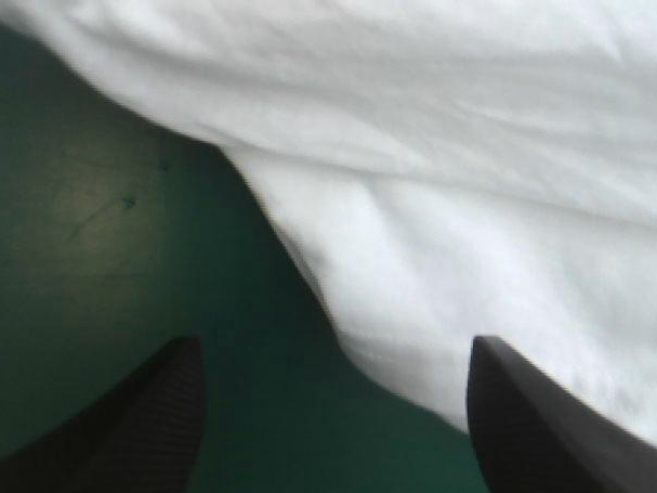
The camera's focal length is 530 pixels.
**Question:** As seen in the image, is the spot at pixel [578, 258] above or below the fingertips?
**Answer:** Above.

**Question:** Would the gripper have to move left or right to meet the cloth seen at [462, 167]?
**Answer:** Right.

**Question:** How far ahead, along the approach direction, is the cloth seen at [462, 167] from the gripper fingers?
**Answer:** 2.4 centimetres.

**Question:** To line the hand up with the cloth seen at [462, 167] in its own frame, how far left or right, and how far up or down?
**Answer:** Right by 2.9 centimetres, up by 4.1 centimetres.

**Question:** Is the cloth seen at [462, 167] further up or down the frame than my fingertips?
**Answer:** Up.

